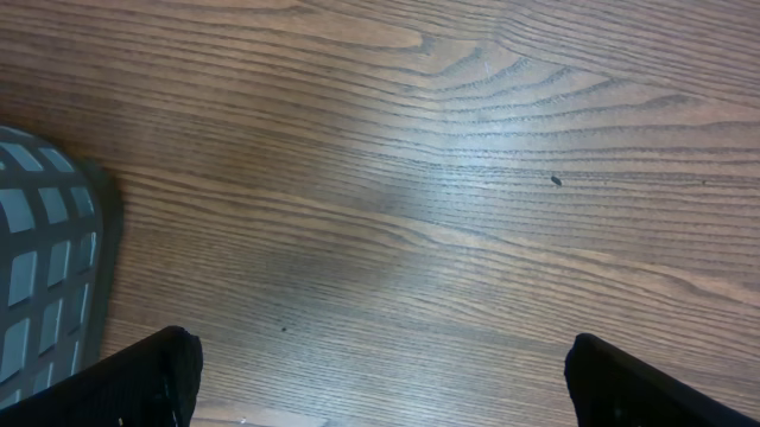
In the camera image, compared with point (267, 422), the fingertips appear higher.
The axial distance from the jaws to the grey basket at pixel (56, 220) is 9.2 cm.
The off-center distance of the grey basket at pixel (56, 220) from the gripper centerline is 15.5 cm left.
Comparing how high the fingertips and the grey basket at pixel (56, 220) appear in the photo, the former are lower.
